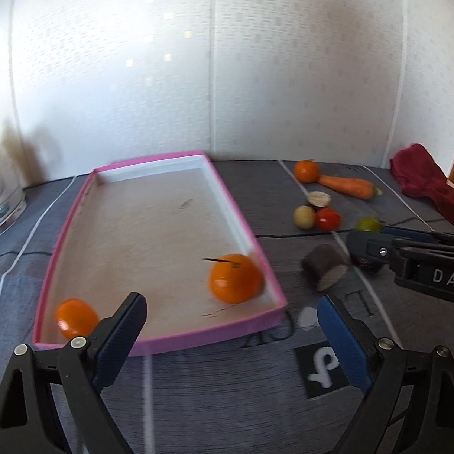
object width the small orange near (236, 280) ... 4 cm
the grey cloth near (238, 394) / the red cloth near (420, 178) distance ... 48 cm
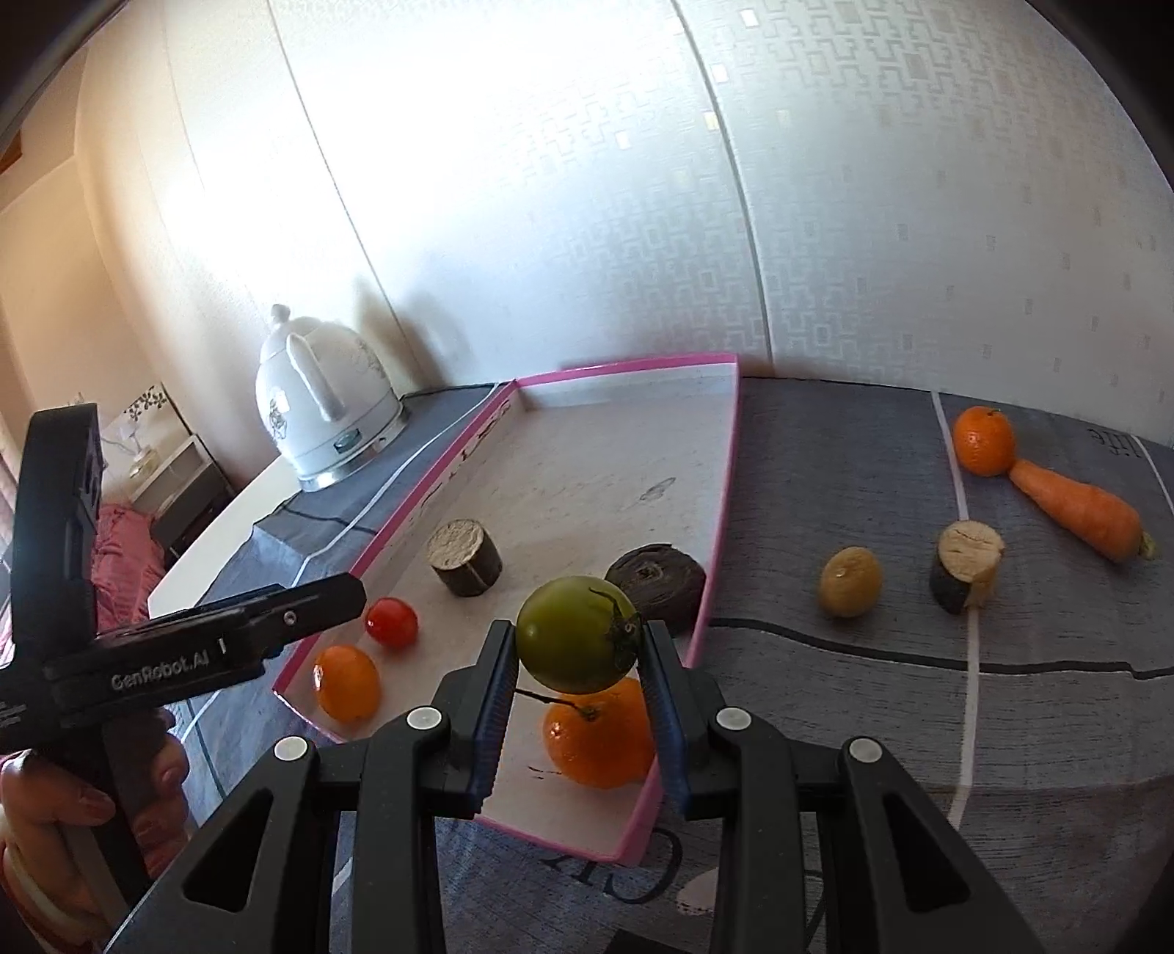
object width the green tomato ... 3 cm
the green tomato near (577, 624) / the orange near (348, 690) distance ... 13 cm
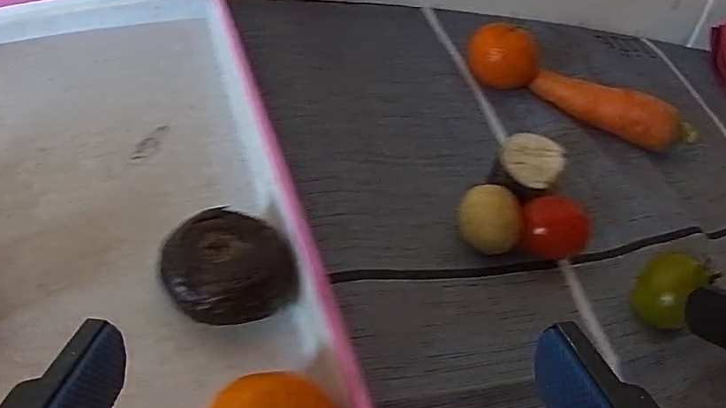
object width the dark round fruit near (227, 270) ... 4 cm
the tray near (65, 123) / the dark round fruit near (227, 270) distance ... 12 cm
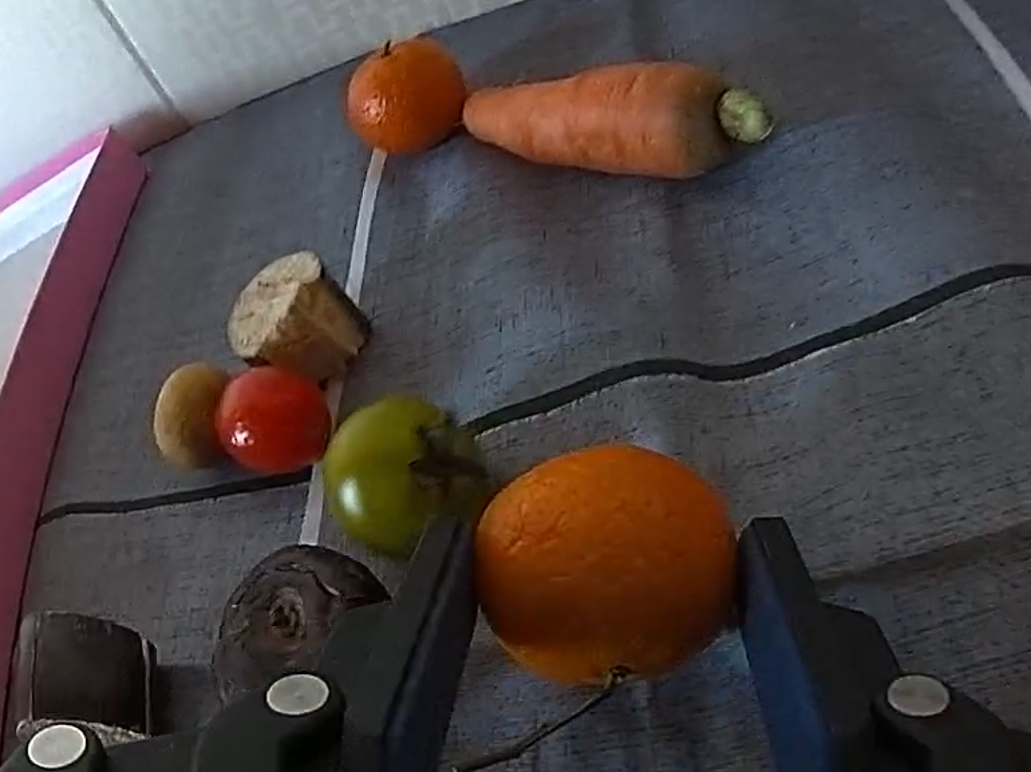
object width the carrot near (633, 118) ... 3 cm
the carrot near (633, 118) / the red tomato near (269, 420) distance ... 11 cm
